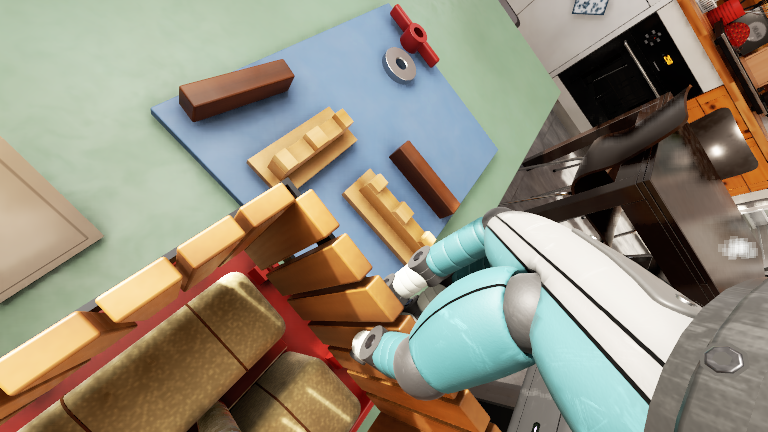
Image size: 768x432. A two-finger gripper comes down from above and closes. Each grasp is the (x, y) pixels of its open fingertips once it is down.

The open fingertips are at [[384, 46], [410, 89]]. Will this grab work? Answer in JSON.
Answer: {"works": true}

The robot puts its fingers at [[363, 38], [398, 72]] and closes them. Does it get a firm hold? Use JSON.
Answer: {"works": false, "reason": "finger_hits_object"}

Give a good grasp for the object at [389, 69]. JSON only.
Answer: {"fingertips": [[379, 48], [415, 86]]}

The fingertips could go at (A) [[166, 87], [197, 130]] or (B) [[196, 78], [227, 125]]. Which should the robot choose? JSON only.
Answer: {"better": "B", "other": "off_balance"}

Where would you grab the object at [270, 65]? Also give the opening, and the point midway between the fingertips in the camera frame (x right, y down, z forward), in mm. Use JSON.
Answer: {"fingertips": [[225, 68], [256, 118]], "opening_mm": 62, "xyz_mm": [-156, -134, 348]}

